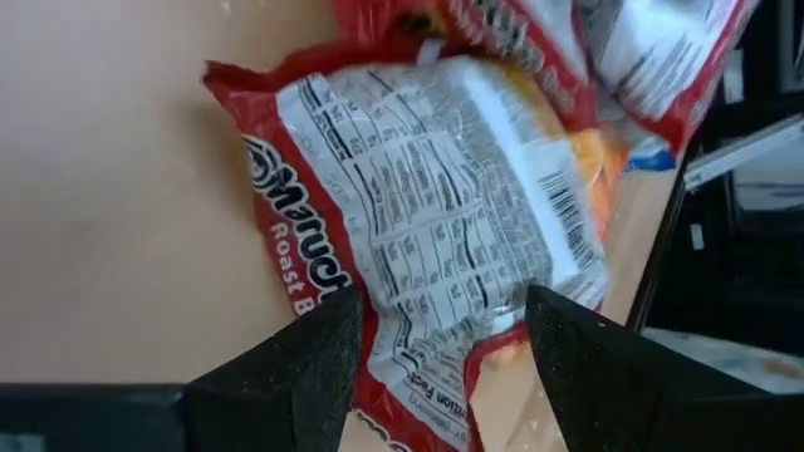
The red-and-silver roast beef packet @ (427, 214) sideways from the fingers: how far? Answer: Approximately 5 mm to the left.
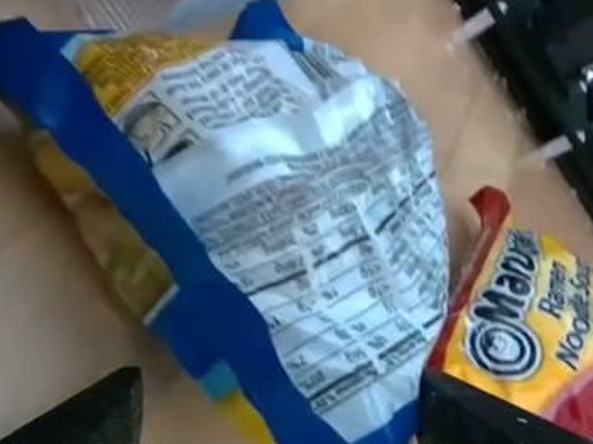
The blue packet @ (252, 252) sideways from the fingers: how far? Answer: Approximately 5 mm to the left.
